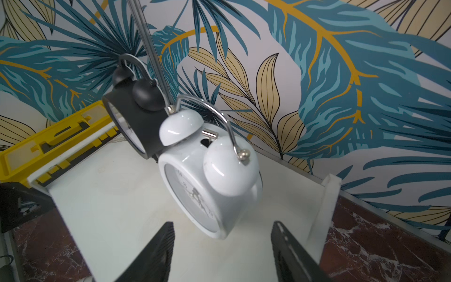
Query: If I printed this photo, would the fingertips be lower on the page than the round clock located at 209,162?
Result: yes
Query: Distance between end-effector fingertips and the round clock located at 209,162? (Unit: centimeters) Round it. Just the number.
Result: 4
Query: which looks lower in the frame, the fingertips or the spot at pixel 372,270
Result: the spot at pixel 372,270
